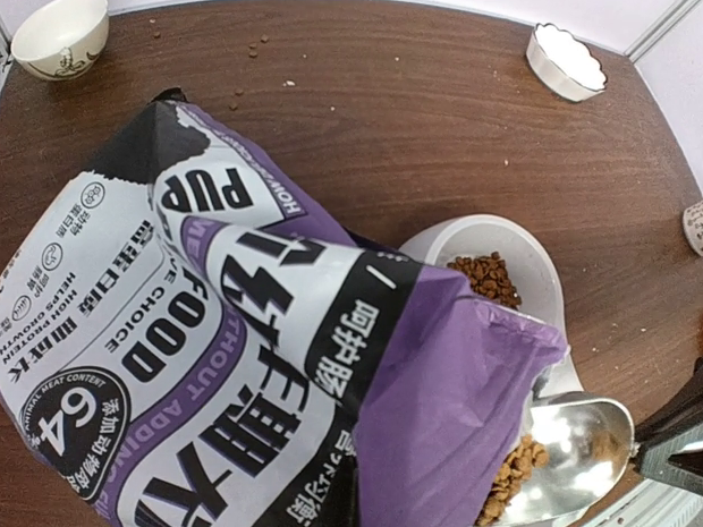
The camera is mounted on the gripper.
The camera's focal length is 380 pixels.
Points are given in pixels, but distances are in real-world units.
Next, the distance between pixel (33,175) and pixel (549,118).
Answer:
61.3 cm
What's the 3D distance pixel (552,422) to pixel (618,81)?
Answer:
72.2 cm
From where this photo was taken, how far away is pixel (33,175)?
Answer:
28.3 cm
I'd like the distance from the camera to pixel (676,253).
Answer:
43.5 cm
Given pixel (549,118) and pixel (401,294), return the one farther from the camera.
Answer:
Pixel (549,118)
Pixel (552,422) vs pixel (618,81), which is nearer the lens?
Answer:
Pixel (552,422)
